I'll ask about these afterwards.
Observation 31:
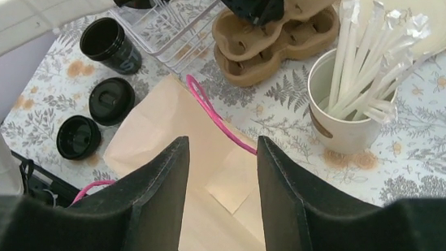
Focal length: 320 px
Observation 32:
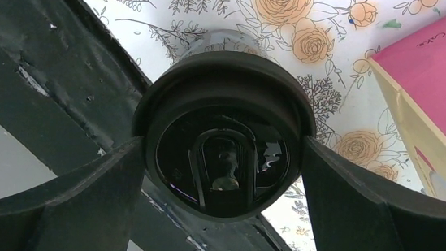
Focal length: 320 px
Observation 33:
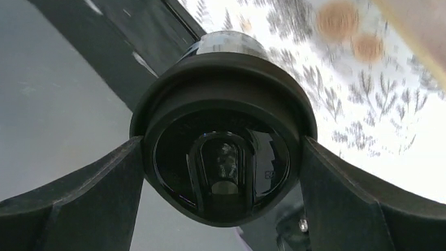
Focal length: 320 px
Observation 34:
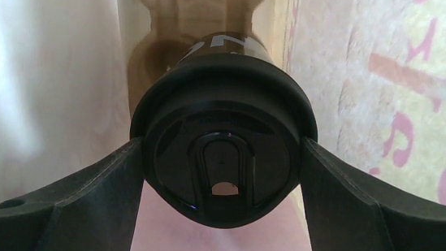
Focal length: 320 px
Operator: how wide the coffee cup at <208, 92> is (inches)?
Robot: 3.1
